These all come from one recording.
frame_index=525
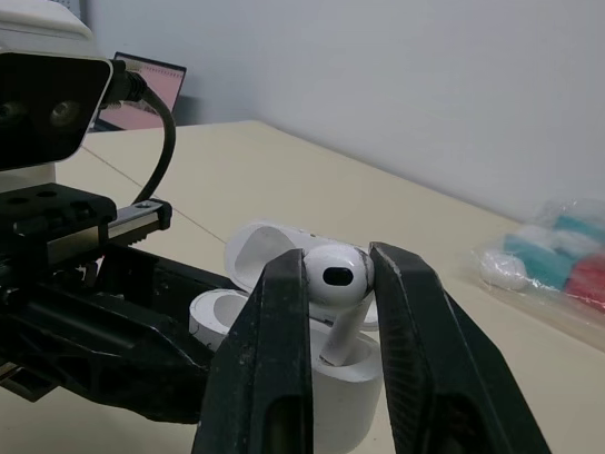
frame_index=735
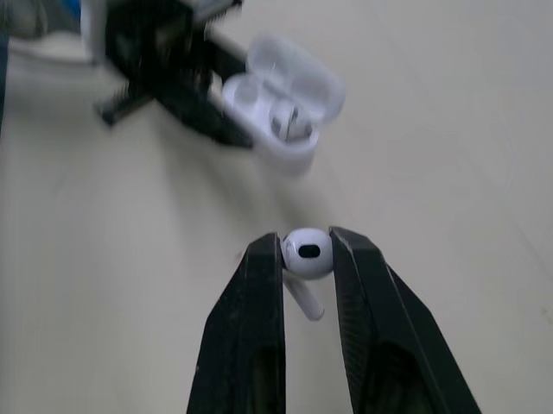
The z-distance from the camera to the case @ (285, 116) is 5.7 inches.
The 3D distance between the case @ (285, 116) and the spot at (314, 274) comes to 3.0 inches.
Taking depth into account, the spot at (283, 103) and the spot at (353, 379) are 4.5 inches apart.
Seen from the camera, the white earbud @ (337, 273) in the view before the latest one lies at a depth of 3.7 inches.
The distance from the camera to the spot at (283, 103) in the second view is 5.8 inches.
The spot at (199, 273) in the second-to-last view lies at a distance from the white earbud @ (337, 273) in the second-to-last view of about 2.5 inches.
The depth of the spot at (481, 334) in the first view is 2.7 inches.
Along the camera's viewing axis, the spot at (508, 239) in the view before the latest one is 21.7 inches out.
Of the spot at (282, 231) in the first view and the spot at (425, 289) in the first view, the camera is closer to the spot at (425, 289) in the first view.
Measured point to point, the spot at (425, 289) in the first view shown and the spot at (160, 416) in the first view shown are 2.7 inches apart.
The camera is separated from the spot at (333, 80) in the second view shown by 5.6 inches.
